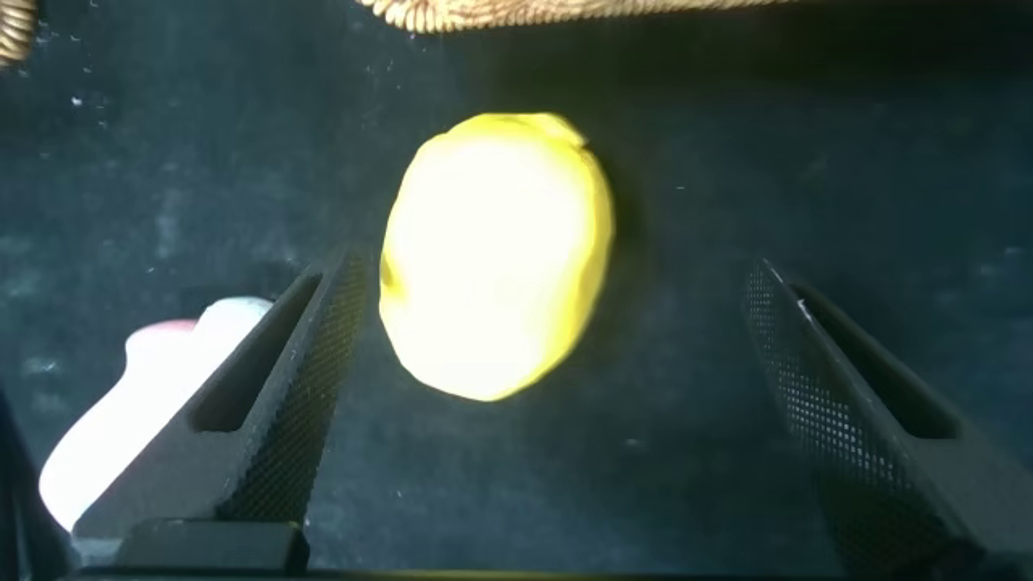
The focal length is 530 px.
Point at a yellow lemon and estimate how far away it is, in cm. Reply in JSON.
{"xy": [501, 223], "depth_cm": 11.9}
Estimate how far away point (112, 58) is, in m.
0.167
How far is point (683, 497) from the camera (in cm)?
19.6
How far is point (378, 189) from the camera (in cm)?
17.1
